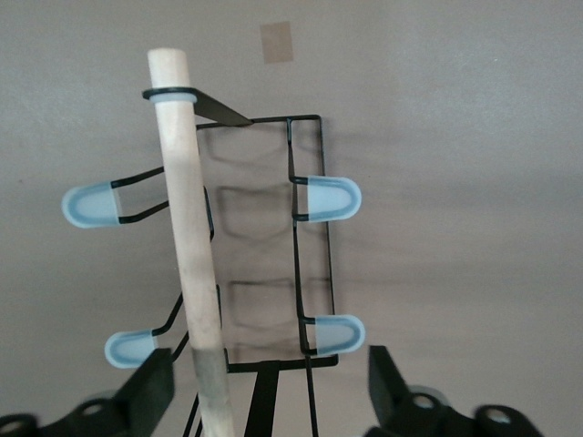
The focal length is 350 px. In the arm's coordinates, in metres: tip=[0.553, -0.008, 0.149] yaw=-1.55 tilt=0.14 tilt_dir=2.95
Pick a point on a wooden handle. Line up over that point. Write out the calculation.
Wooden handle: at (168, 67)
Spot straight below the gripper: (287, 252)
Error right in the image ~ -0.029 m
Error up in the image ~ 0.123 m
Image right, in the arm's axes = (cos(yaw), sin(yaw)) = (cos(-1.55), sin(-1.55)) = (0.021, -1.000)
Image up, in the arm's axes = (-sin(yaw), cos(yaw)) = (1.000, 0.021)
Move = error right * image right + error up * image up = -0.029 * (0.021, -1.000) + 0.123 * (1.000, 0.021) = (0.122, 0.032) m
New position = tip + move = (0.553, -0.008) + (0.122, 0.032) = (0.675, 0.024) m
Distance to move = sqrt(0.122**2 + 0.032**2) = 0.126 m
Lined up already (within 0.02 m)? 0.126 >= 0.02, so no
